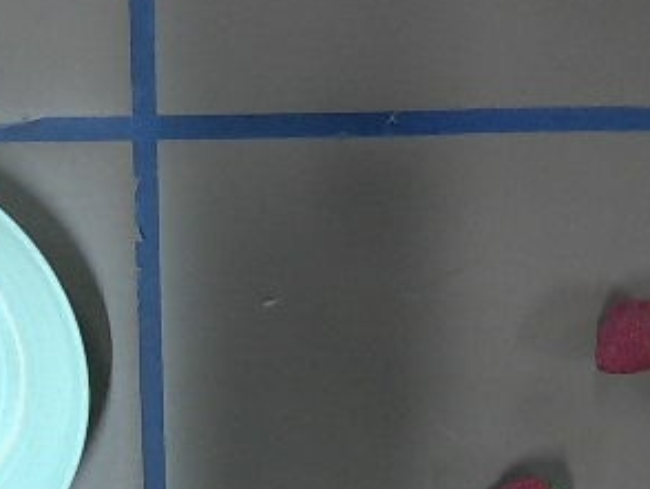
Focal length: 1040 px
Q: Find the depth of the spot at (x=259, y=290). Round it.
A: 44 centimetres
Q: Tell me the distance between the camera and the spot at (x=430, y=399). Round it.
A: 45 centimetres
Q: Is the separation between the spot at (x=21, y=244) and the camera under 90 centimetres? (Y/N)
A: Y
Q: Estimate the distance that separates the spot at (x=383, y=355) and the spot at (x=430, y=399). Round it.
A: 3 centimetres
Q: Please tell me the depth of the spot at (x=32, y=472) as seen from the camera. Round it.
A: 42 centimetres
